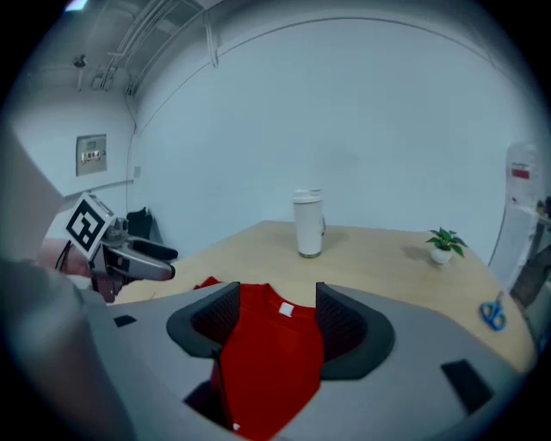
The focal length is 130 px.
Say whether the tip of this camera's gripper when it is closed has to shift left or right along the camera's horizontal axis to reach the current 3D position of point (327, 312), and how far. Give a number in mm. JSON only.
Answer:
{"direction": "right", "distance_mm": 45}

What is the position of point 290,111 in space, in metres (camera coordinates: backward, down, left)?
(-0.584, -0.588, -0.077)

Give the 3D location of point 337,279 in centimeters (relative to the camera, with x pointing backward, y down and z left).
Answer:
(-26.7, 13.7, -14.1)

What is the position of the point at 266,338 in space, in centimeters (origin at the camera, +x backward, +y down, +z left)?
(-15.7, 18.0, 1.5)

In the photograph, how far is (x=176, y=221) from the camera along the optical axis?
1.215 m

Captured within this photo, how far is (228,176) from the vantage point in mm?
829

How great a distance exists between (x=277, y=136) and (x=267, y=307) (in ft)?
2.502

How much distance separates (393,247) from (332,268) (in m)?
0.233

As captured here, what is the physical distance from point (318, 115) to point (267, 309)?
0.812 meters

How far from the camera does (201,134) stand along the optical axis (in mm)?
804

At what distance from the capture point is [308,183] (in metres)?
0.678

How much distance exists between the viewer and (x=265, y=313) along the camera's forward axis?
0.199 metres

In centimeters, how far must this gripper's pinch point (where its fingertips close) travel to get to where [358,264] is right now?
29.9

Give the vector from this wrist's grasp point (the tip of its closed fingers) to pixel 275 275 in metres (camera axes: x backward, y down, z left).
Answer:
(-0.211, 0.089, -0.004)

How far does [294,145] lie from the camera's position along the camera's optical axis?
0.641 metres

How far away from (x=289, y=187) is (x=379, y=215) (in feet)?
1.711

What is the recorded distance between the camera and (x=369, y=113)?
457 millimetres

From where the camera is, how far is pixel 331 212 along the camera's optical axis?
682mm

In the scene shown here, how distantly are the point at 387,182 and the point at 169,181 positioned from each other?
5.785 ft

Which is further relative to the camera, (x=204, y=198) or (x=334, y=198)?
(x=204, y=198)

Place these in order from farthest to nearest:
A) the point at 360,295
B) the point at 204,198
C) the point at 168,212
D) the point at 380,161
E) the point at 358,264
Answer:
the point at 168,212 → the point at 204,198 → the point at 380,161 → the point at 358,264 → the point at 360,295

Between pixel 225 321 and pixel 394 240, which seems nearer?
pixel 225 321

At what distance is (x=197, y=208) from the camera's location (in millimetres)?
1029

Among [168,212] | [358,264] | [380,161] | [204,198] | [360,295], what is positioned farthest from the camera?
[168,212]

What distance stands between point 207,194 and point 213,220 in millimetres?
214

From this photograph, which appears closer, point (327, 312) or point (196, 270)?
point (327, 312)

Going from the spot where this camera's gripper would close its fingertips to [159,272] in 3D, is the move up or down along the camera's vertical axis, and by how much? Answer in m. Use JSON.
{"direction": "down", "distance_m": 0.019}
